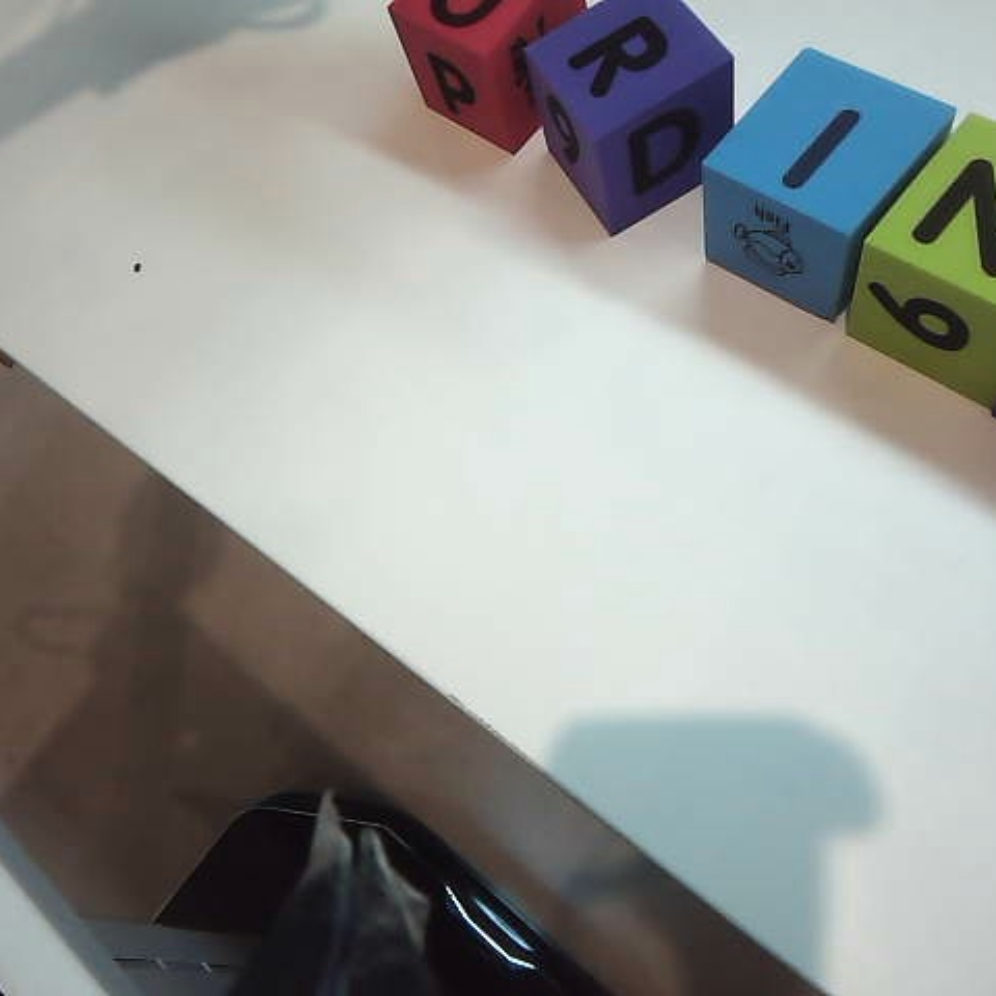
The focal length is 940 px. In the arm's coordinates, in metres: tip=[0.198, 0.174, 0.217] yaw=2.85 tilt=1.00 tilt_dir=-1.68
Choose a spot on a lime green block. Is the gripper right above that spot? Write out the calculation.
Lime green block: at (959, 279)
Going straight down, the gripper lands at: (699, 919)
Gap right in the image ≈ 0.110 m
Gap up in the image ≈ 0.151 m
Image right, in the arm's axes = (cos(yaw), sin(yaw)) = (cos(2.85), sin(2.85)) = (-0.958, 0.287)
Image up, in the arm's axes = (-sin(yaw), cos(yaw)) = (-0.287, -0.958)
Move = gap right × image right + gap up × image up = 0.110 × (-0.958, 0.287) + 0.151 × (-0.287, -0.958) = (-0.149, -0.113) m
New position = tip + move = (0.198, 0.174) + (-0.149, -0.113) = (0.049, 0.061) m
Length of the move = √((-0.149)² + (-0.113)²) = 0.187 m
Lined up (within 0.02 m)? 0.187 ≥ 0.02, so no
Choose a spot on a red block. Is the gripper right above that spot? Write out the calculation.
Red block: at (461, 42)
Going straight down, the gripper lands at: (699, 919)
Gap right in the image ≈ -0.025 m
Gap up in the image ≈ 0.274 m
Image right, in the arm's axes = (cos(yaw), sin(yaw)) = (cos(2.85), sin(2.85)) = (-0.958, 0.287)
Image up, in the arm's axes = (-sin(yaw), cos(yaw)) = (-0.287, -0.958)
Move = gap right × image right + gap up × image up = -0.025 × (-0.958, 0.287) + 0.274 × (-0.287, -0.958) = (-0.055, -0.270) m
New position = tip + move = (0.198, 0.174) + (-0.055, -0.270) = (0.143, -0.096) m
Length of the move = √((-0.055)² + (-0.270)²) = 0.276 m
Lined up (within 0.02 m)? 0.276 ≥ 0.02, so no
